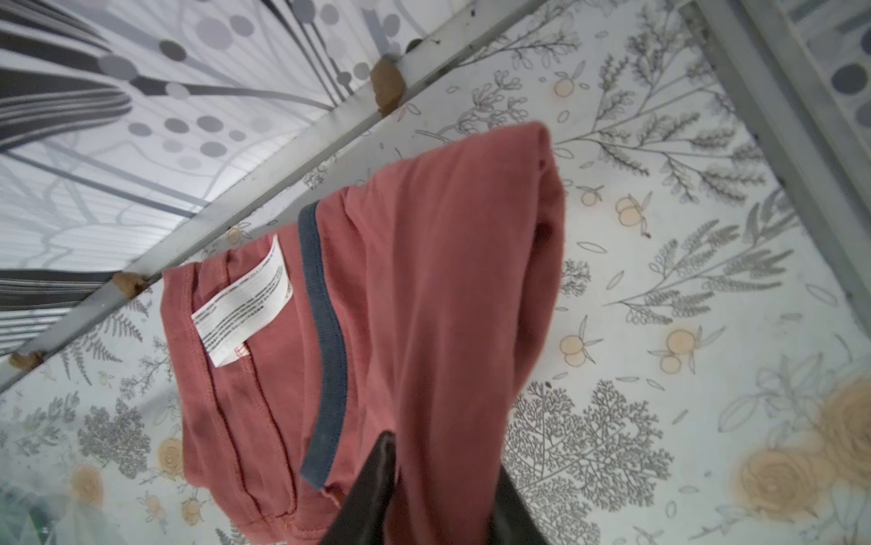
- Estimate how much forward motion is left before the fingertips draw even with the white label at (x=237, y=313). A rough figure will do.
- Close to 10 cm.
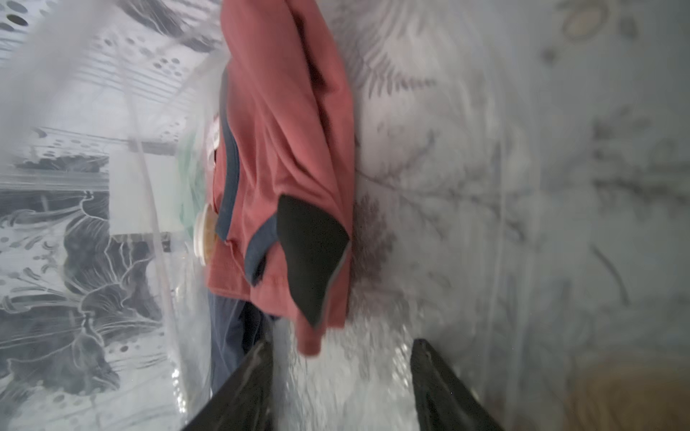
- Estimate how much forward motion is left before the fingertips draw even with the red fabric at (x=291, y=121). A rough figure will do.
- Close to 5 cm.
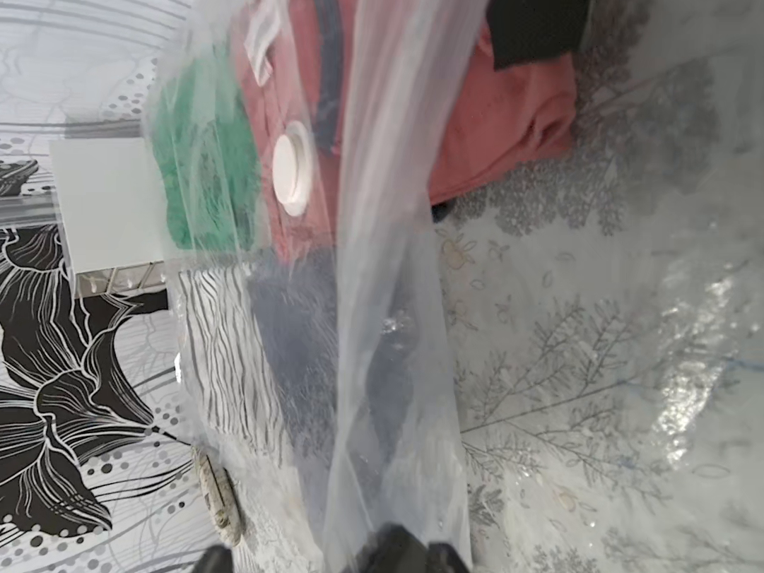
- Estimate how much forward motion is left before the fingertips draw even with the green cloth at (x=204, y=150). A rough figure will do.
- Close to 40 cm.
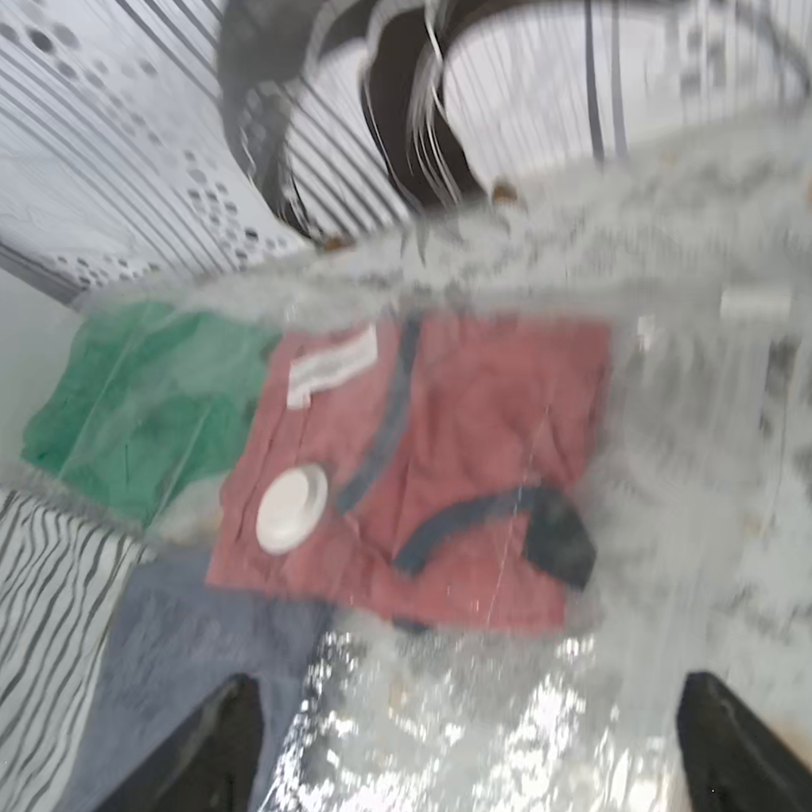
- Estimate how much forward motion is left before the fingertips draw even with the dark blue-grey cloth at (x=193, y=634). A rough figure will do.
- Close to 21 cm.
